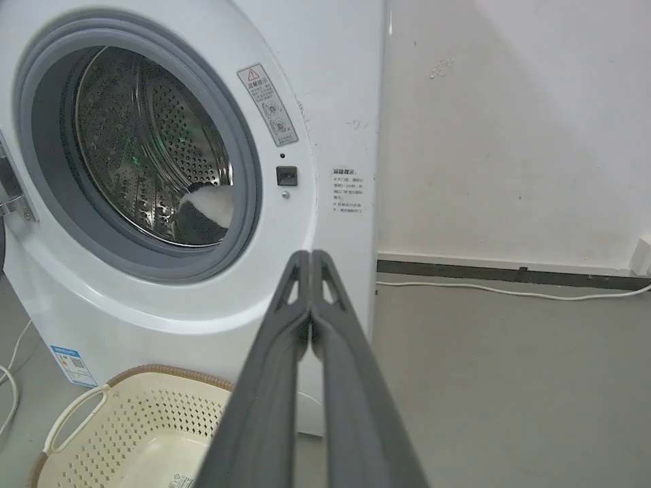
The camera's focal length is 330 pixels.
what is distance of the panda at (205, 207) to the camera Depth: 61.5 centimetres.
How far does the camera sit from the point at (438, 409)? Maybe 63.9 centimetres.
Determine whether the point at (441, 356) is positioned at a distance of less than 100 centimetres from the camera. (Y/N) Y
Tell me the distance from the viewpoint to the point at (567, 43). 66.8 centimetres.
what is distance of the point at (491, 97) to the camera Roughly 74.0 centimetres from the viewpoint.
Length of the straight line joining the point at (491, 97) and the panda at (205, 207)? My estimate is 65.5 centimetres.
What depth would a depth sensor at the camera report for the point at (634, 50)? 65.4 centimetres, roughly.
